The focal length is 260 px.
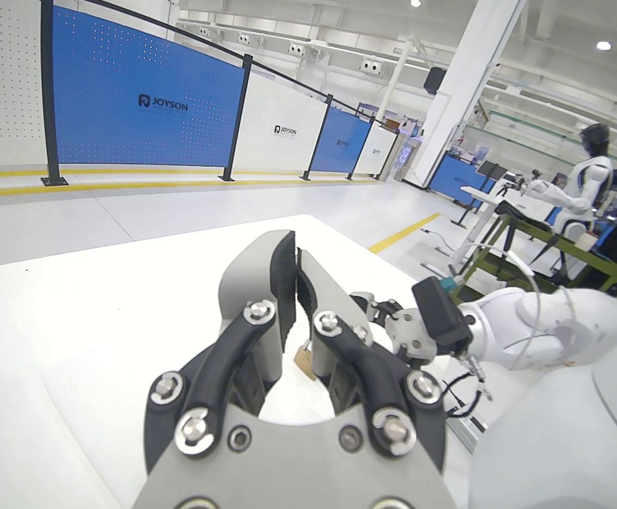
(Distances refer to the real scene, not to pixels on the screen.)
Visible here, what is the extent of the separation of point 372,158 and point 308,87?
2.15m

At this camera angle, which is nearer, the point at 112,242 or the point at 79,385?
the point at 79,385

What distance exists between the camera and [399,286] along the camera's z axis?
0.72 metres

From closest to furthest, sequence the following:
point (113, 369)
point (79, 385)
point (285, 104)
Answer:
1. point (79, 385)
2. point (113, 369)
3. point (285, 104)

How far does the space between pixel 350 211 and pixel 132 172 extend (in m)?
2.23

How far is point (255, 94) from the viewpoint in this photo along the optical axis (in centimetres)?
249.4

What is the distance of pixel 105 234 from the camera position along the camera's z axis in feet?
4.56

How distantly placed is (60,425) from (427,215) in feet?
15.15

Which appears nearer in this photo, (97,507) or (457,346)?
(97,507)

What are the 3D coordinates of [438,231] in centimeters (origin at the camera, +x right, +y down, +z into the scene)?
(184.5, -32.9, 369.2)

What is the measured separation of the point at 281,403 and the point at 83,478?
0.21m

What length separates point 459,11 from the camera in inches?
160.43

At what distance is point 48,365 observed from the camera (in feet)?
0.91

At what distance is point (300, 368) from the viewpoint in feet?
1.30

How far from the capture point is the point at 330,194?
3483 millimetres

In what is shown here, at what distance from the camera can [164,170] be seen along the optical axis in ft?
7.56

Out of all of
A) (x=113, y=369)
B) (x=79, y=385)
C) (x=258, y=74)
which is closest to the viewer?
(x=79, y=385)

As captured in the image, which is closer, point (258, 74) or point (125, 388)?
point (125, 388)

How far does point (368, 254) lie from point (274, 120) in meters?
2.57

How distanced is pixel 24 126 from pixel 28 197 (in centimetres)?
43.1

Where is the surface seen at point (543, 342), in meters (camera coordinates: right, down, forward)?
(0.297, 0.111, 0.315)

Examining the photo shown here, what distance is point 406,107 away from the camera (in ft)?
17.13

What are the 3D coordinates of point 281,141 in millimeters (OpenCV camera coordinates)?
(-321, -1356, 3104)
